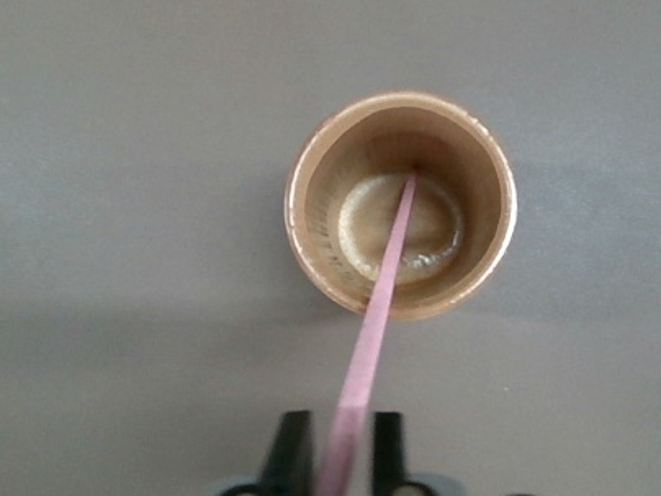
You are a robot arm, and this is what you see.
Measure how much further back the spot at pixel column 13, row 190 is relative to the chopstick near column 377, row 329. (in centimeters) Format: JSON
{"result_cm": 17.6}

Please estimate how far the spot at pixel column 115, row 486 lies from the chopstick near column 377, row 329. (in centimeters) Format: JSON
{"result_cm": 23.4}

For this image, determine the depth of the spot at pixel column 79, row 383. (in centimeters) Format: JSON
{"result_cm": 36.1}

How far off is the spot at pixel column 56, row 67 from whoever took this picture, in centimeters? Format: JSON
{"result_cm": 36.7}

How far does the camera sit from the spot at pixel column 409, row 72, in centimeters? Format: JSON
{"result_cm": 34.2}

